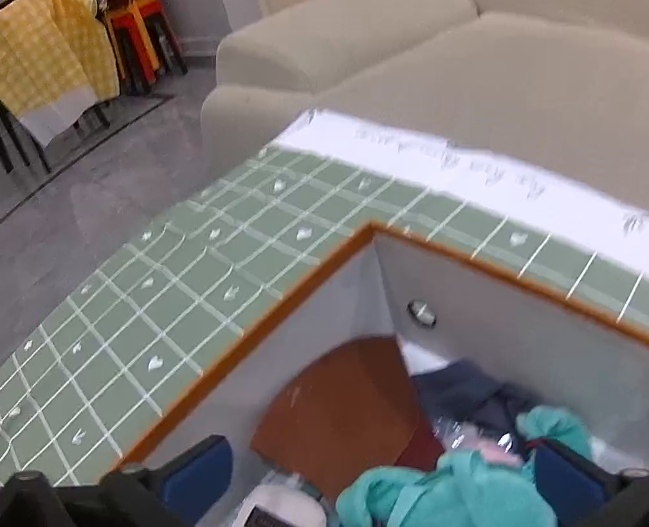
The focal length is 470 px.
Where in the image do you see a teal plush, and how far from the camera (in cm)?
(457, 513), 20.3 cm

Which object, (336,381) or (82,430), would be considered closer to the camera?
(336,381)

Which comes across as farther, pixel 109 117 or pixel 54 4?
pixel 109 117

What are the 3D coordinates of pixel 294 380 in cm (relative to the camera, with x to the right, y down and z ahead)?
(-1.8, 6.8, 27.6)

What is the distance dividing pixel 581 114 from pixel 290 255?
17.06 inches

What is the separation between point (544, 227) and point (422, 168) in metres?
0.16

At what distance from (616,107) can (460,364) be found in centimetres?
50.6

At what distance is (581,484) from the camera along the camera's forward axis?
89mm

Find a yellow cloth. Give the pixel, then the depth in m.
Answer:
(39, 56), 1.721 m

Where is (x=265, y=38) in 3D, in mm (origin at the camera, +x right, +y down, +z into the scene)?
(-124, -444, 872)

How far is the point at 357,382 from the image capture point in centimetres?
29.2

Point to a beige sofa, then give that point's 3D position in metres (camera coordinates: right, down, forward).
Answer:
(586, 76), at (0.399, -0.313, 0.644)

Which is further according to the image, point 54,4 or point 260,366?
point 54,4

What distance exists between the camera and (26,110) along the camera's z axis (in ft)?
5.97

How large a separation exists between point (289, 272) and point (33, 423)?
0.957 ft

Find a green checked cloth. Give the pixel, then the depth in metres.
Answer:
[200, 294], 0.449 metres

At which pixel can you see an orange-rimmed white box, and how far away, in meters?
(547, 346), 0.240 meters

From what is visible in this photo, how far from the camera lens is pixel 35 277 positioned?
57.17 inches

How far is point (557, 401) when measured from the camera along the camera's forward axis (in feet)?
0.86

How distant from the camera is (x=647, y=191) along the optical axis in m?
0.44

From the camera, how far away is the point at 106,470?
330 millimetres

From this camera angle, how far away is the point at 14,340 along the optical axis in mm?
1234
